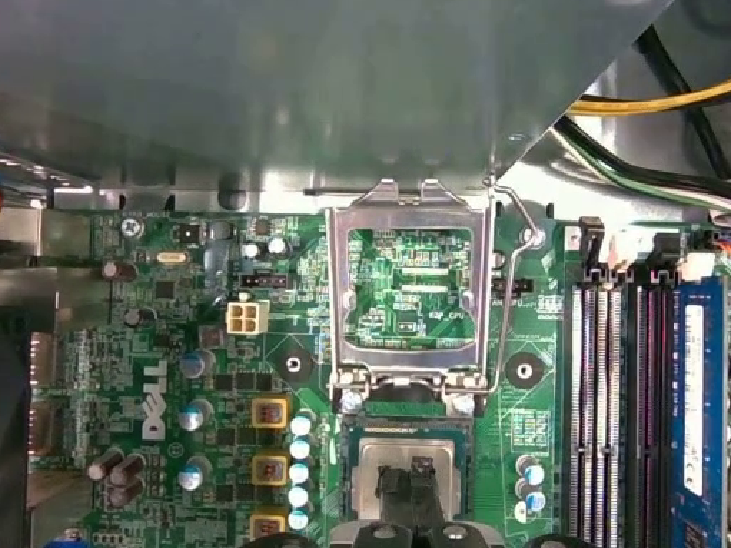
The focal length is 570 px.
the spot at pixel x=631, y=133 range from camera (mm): 192
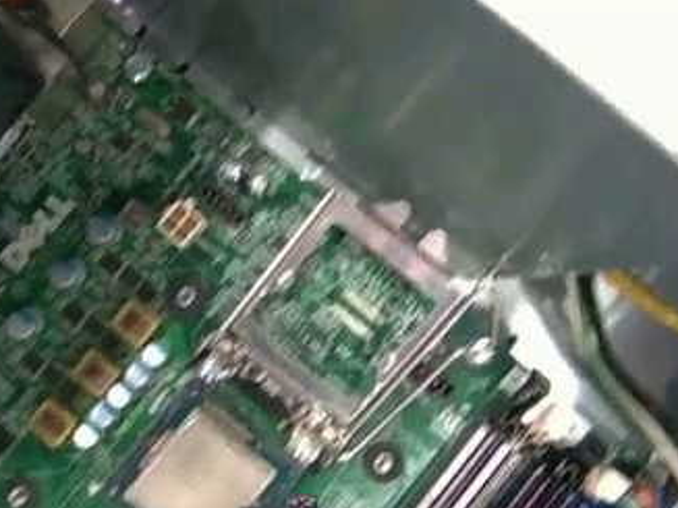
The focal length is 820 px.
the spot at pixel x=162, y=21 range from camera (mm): 236
